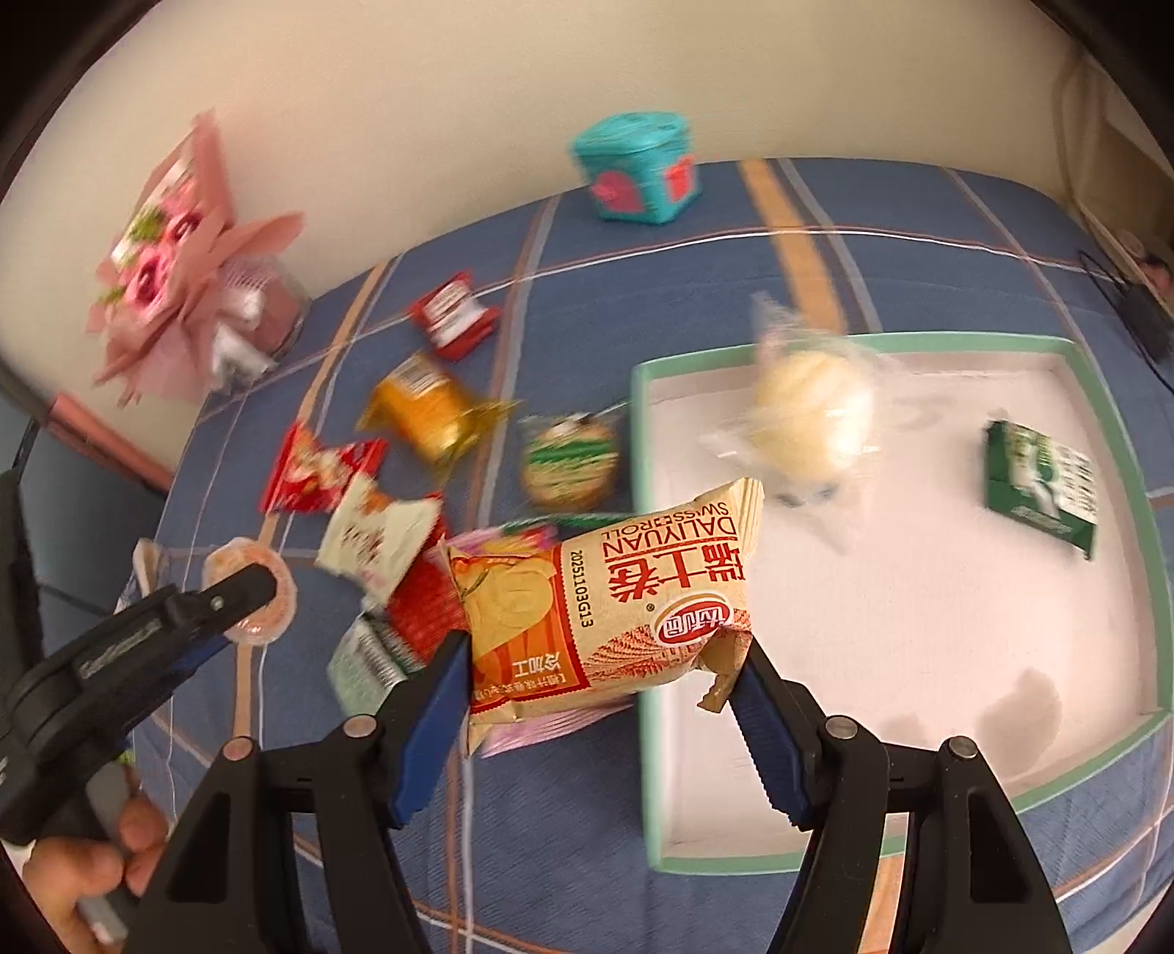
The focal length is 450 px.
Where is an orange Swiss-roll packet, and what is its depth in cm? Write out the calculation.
Location: (633, 604)
Edges: (469, 629), (745, 592)
Span in the image = √((745 − 469)² + (629 − 592)²) = 278 px
Physical span ≈ 7.0 cm
Depth = focal length × physical span ÷ span in the image = 450 × 7.0 ÷ 278 = 11.3 cm
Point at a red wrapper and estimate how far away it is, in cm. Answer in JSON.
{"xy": [450, 312], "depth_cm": 30.5}
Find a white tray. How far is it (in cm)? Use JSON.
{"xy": [955, 621], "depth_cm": 15.2}
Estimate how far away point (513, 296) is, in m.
0.321
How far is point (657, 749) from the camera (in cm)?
16.0
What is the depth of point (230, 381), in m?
0.440
